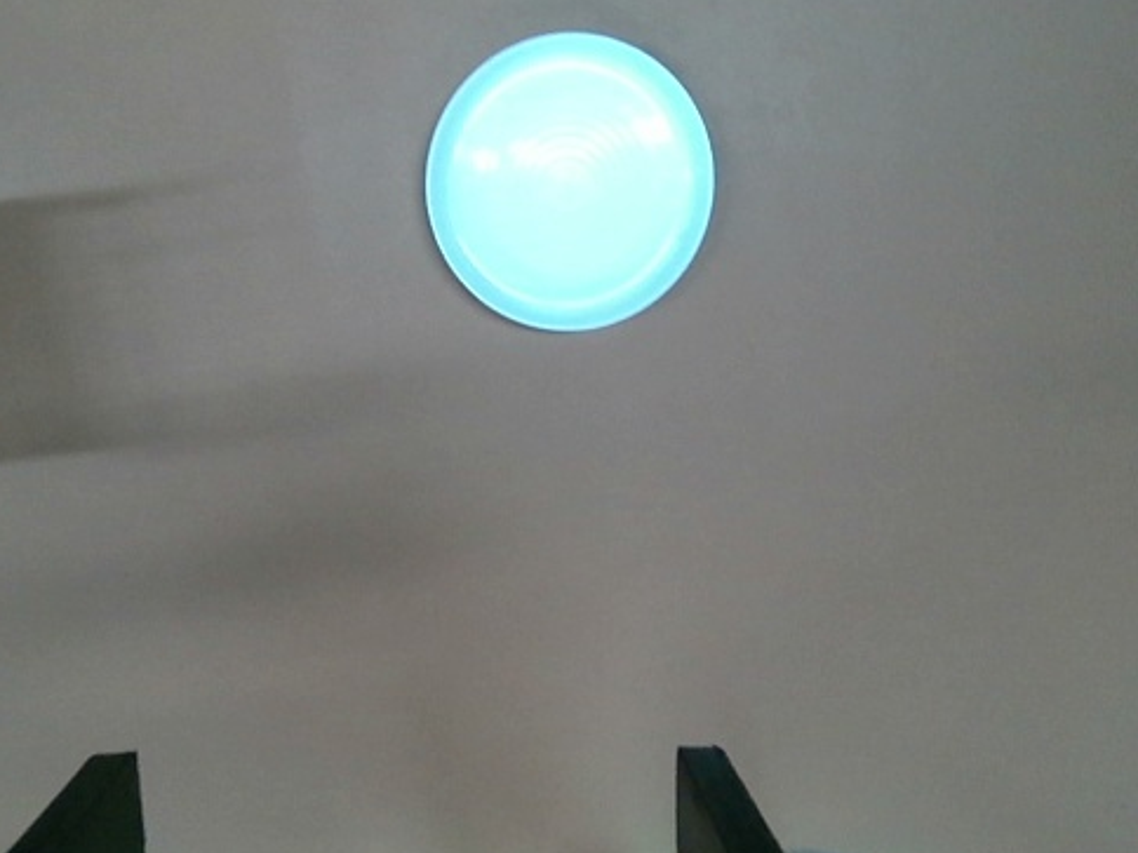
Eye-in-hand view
### Compared to 45 cm, is the plate at <570, 160> wider? Reply YES or NO.
NO

### Find the distance between the plate at <570, 160> and the camera. No need to be exact.
It's 59 cm away.

